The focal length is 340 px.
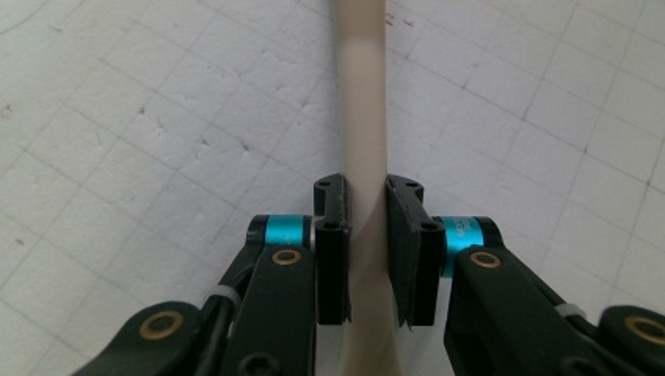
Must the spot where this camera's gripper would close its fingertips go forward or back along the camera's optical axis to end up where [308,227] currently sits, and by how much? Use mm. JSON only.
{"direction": "back", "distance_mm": 34}

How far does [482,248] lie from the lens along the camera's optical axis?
72 millimetres

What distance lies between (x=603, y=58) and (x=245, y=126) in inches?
5.48

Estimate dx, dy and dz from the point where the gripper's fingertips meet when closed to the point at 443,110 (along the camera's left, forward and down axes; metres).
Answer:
(-0.030, 0.010, -0.036)

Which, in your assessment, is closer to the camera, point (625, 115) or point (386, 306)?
point (386, 306)

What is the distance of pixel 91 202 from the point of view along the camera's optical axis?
0.111 metres

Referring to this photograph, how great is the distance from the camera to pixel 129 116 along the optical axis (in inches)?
4.67

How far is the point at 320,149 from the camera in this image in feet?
0.388

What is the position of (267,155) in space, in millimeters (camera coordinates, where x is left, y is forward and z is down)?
(22, 117, -11)

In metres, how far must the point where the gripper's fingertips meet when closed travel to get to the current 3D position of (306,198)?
0.019

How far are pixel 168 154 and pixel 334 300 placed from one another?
0.078m

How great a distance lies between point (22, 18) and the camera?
0.414 feet

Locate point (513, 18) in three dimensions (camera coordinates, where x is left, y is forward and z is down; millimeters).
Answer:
(-72, 134, -68)

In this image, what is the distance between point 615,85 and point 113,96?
18.6 cm

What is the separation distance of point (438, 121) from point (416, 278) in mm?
69

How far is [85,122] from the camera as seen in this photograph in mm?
117

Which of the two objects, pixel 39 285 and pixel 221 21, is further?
pixel 221 21

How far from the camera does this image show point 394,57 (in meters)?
0.128

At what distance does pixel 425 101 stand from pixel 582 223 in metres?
0.068

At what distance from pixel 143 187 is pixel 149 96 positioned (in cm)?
3.3

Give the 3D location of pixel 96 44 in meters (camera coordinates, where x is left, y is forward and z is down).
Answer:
(0.087, 0.125, -0.053)

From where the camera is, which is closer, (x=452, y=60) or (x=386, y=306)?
(x=386, y=306)

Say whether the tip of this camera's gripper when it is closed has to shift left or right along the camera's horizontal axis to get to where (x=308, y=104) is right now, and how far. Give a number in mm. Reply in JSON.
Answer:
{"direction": "left", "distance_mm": 18}

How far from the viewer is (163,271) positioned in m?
0.107

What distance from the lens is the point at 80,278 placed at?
4.16 inches
